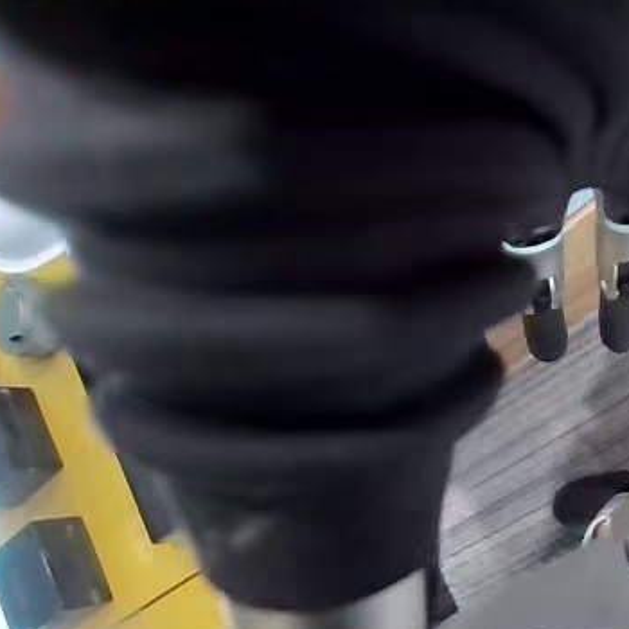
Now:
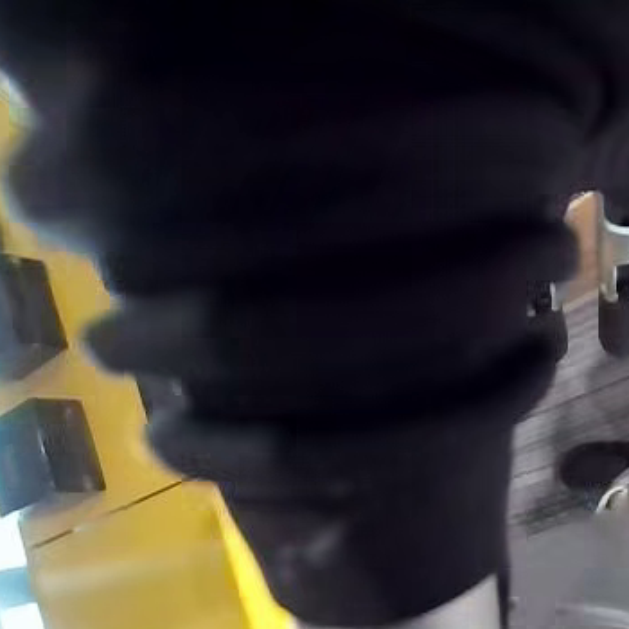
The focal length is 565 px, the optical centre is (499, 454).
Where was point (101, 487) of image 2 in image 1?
[108, 598]
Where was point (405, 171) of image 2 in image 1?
on the gripper
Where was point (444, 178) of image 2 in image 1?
on the gripper
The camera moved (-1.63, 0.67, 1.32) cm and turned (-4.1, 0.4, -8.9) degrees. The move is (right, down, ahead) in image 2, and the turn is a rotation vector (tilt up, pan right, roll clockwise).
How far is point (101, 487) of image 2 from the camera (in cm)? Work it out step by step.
Same point in image 1: (108, 598)
Lens distortion: small
Without the rotation = (108, 598) rotated by (4.1, -0.4, 8.9) degrees = (92, 495)
Disparity in x = 92 - 101 = -9 px, too small to triangulate
Estimated depth ≈ 54.7 cm
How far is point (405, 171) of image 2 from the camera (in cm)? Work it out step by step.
Same point in image 1: it moves with the camera, so can't triangulate
Estimated depth ≈ 5.7 cm
